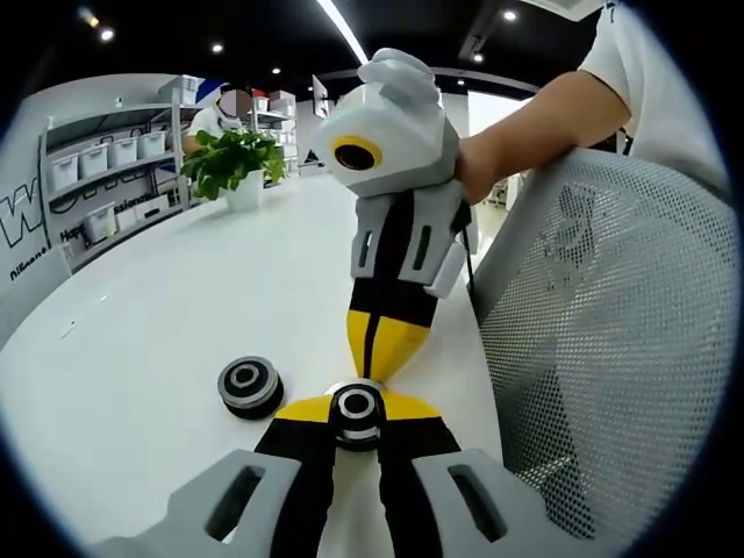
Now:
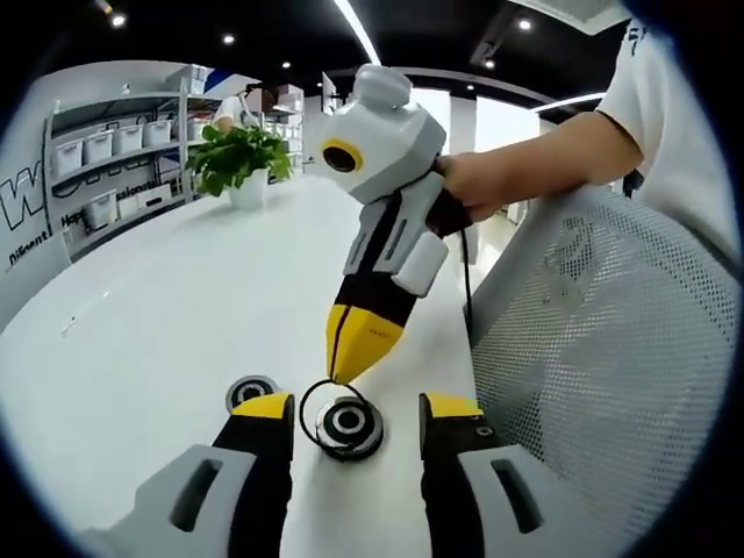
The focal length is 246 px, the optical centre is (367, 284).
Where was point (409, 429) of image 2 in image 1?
hidden
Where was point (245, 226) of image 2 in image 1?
[243, 226]
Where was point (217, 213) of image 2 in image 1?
[215, 217]
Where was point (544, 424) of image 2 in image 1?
[560, 400]
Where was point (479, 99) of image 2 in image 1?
[470, 93]
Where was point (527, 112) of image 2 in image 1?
[519, 103]
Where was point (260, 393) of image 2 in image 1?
[254, 374]
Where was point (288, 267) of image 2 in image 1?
[286, 261]
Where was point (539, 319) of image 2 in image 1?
[545, 291]
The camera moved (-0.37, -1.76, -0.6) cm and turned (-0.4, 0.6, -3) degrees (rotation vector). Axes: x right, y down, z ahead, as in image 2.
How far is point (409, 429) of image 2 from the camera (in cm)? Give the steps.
In image 1: hidden, so can't triangulate
Estimated depth ≈ 14.6 cm
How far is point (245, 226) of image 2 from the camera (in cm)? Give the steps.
In image 1: (243, 226)
Lens distortion: too large to triangulate
Estimated depth ≈ 54.2 cm
